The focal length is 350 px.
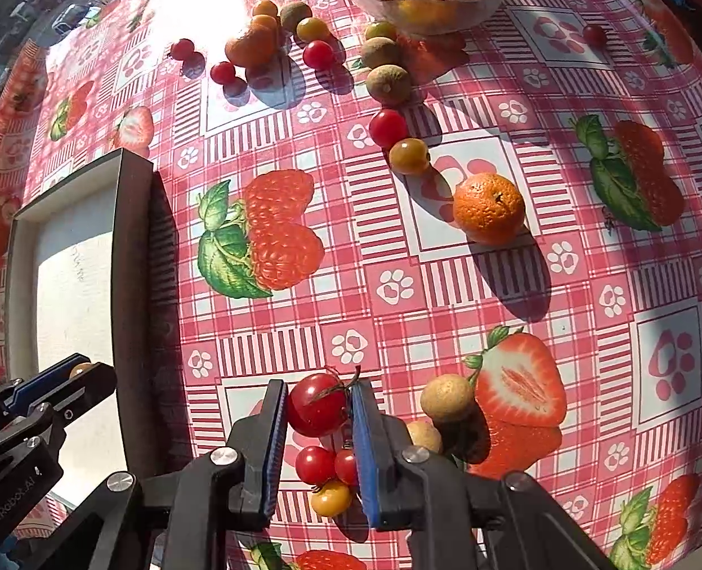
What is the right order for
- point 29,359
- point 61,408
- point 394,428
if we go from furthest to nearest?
point 29,359
point 61,408
point 394,428

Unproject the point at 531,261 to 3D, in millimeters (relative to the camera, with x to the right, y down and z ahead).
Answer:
(98, -14, 169)

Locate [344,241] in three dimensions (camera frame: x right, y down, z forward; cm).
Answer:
(-0.3, -2.4, 19.0)

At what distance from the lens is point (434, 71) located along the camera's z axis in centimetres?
19.2

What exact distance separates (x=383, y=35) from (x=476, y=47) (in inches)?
2.58

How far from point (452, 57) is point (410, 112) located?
2.35 inches

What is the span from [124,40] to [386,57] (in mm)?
348

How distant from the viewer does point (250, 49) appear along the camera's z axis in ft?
0.65

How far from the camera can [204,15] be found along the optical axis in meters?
0.25

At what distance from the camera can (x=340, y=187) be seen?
194 millimetres

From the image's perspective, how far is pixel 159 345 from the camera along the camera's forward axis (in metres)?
0.21

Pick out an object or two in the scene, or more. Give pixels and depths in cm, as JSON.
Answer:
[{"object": "orange", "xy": [488, 209], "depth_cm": 14.8}, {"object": "yellow tomato", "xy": [409, 155], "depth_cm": 17.1}, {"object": "red cherry tomato", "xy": [316, 404], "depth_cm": 11.1}, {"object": "tray", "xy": [134, 256], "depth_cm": 19.8}]

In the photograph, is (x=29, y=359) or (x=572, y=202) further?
(x=29, y=359)

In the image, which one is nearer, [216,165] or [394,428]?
[394,428]

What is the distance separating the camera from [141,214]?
20.7 cm

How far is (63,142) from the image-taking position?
27.4 centimetres

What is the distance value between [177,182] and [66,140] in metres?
0.23

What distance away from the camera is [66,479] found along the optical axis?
217 mm
